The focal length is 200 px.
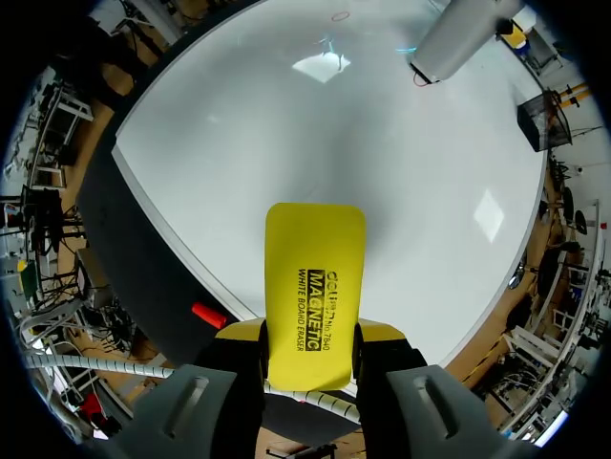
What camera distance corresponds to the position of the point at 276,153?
0.173m

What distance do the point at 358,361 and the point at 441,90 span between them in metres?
0.287

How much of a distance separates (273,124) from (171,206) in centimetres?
13.7

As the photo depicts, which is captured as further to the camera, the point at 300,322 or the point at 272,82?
the point at 272,82

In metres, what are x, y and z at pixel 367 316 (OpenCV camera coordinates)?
(0.054, 0.079, 0.177)

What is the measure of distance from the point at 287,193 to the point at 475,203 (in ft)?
0.673

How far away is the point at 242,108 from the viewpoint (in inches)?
6.75

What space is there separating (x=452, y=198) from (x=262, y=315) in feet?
0.744

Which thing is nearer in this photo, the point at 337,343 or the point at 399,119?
the point at 337,343

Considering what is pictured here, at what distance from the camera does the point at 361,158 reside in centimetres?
17.0

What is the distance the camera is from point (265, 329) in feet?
0.293

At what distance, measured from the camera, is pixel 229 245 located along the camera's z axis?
0.586ft

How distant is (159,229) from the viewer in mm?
181

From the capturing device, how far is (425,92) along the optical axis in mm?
163

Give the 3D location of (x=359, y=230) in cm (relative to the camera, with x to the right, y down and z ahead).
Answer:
(2.2, -0.1, 8.9)

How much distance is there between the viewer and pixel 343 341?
0.087 meters

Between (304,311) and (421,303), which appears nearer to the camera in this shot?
(304,311)

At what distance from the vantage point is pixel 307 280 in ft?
0.284

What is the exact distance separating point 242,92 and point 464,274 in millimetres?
316

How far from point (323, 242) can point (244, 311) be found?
13.8 cm

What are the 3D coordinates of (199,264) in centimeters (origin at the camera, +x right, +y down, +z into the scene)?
(-11.3, 3.1, 18.1)
